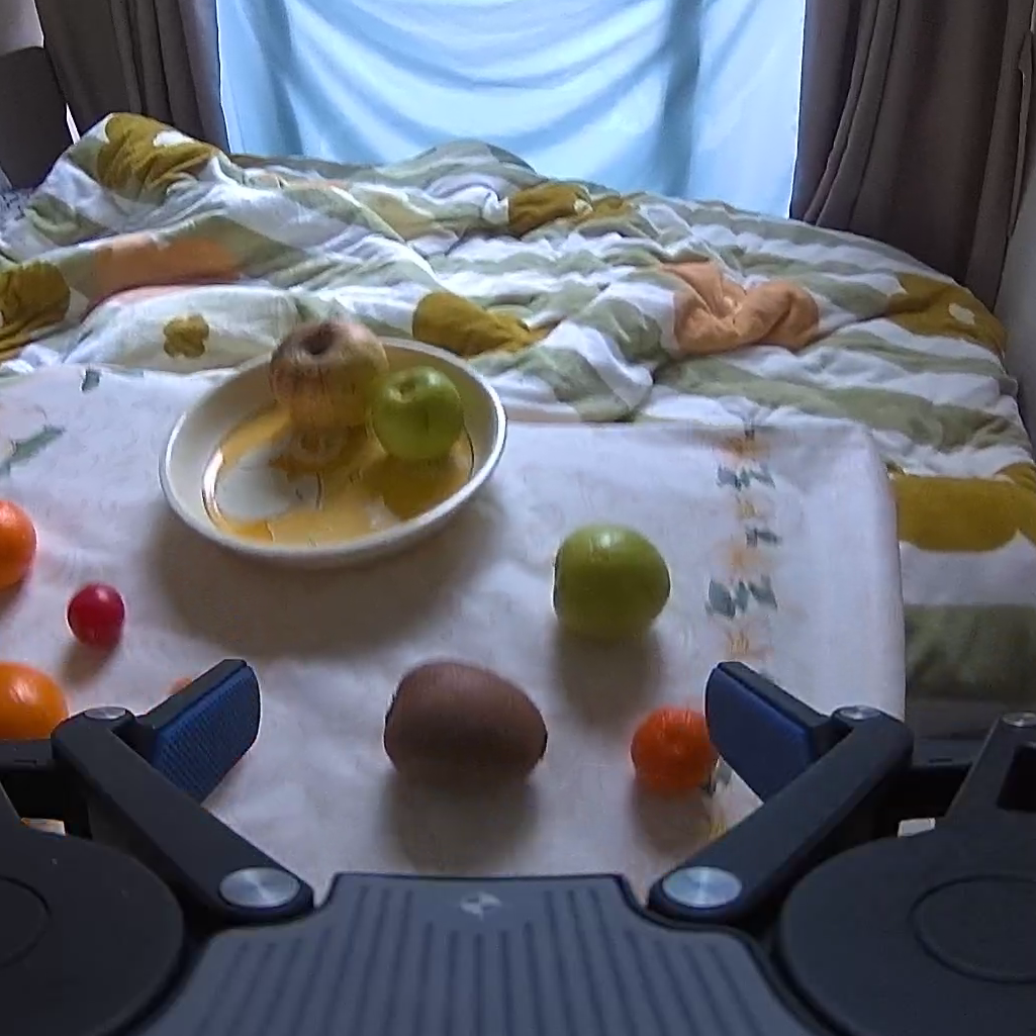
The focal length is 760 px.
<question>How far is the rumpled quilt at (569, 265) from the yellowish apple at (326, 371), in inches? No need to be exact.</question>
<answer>I'd say 28 inches.</answer>
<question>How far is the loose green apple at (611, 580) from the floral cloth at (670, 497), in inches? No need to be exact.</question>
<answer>I'd say 4 inches.</answer>
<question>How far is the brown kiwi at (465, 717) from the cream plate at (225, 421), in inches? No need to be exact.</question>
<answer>I'd say 11 inches.</answer>
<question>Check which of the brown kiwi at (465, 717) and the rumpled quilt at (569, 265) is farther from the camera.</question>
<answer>The rumpled quilt, by depth.</answer>
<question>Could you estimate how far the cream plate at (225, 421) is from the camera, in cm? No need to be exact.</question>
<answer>I'd say 46 centimeters.</answer>
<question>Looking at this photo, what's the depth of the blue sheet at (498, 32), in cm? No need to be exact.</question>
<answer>About 138 centimeters.</answer>
